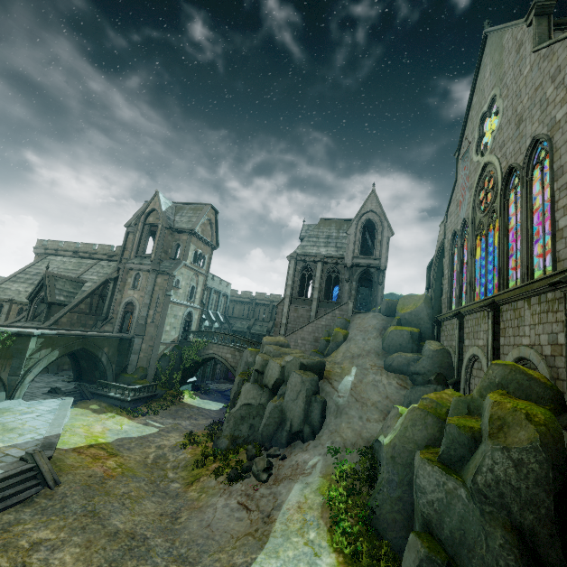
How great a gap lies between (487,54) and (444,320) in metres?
19.5

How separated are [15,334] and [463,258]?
32285 millimetres

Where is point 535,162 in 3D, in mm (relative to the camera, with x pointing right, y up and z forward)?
(11722, 5601, 13314)

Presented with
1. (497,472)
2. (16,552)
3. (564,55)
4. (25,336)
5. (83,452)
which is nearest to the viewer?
(497,472)

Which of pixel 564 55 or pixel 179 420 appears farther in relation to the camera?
pixel 179 420

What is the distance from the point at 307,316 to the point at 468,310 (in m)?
18.5

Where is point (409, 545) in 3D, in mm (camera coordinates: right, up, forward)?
(3766, -7843, 8668)

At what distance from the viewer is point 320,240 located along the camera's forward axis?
121ft

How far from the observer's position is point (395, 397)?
18815mm

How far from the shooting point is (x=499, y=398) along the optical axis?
944 cm

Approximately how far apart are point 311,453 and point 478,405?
8.73 metres

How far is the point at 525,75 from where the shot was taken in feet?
48.5

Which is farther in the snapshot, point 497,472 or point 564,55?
point 564,55

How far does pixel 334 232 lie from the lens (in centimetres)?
3729

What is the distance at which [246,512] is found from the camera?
42.4 ft

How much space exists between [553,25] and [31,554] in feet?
104

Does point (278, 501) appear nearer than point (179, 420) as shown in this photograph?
Yes

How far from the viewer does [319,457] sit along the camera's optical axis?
15141 mm

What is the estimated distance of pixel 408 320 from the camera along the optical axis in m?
25.2

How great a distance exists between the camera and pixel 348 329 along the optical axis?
28.5m

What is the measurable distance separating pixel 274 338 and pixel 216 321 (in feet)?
68.4

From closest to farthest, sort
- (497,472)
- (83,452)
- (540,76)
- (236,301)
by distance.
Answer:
(497,472)
(540,76)
(83,452)
(236,301)

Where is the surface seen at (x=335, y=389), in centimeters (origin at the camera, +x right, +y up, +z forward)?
(341, -697, 1902)
